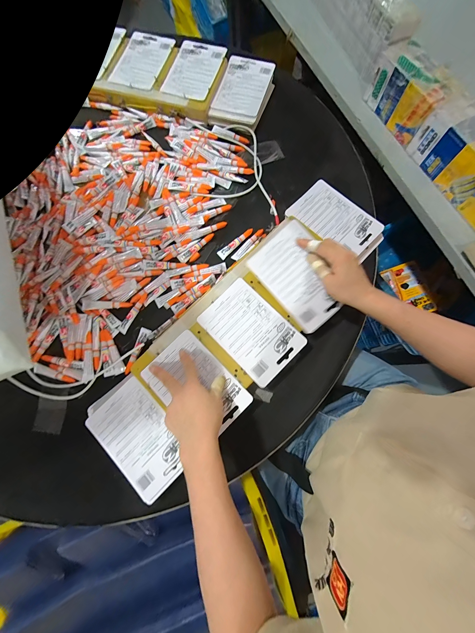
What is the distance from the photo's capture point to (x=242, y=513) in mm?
486

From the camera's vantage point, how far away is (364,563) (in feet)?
0.542

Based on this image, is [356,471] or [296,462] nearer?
[356,471]

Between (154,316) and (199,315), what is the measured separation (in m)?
0.100

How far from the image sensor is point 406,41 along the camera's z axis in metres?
0.483

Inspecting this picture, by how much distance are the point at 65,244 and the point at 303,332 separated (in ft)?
1.622

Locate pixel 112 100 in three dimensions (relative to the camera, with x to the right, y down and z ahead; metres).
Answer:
(-0.300, -0.519, 0.586)

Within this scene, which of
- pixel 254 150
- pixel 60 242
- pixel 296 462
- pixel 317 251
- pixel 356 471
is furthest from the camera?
pixel 254 150

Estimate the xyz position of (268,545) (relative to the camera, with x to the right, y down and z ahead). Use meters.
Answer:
(0.063, 0.459, 0.487)

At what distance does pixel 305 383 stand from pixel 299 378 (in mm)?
14

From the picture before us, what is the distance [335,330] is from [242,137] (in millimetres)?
477

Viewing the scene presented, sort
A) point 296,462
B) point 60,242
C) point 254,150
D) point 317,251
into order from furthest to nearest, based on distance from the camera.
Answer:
1. point 254,150
2. point 60,242
3. point 296,462
4. point 317,251

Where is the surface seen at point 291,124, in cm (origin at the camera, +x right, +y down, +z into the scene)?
(12.2, -43.3, 54.9)

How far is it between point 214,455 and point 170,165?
57.0 centimetres

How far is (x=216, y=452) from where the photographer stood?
29.1 centimetres

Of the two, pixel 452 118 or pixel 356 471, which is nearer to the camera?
pixel 356 471

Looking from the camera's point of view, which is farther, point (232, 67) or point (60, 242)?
point (232, 67)

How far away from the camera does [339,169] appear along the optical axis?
550 mm

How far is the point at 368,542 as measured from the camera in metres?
0.170

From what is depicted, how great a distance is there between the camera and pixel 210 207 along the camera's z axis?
0.514 m

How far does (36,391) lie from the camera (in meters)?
0.443

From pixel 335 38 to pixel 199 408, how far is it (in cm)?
93.2

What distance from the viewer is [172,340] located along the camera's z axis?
1.388 feet
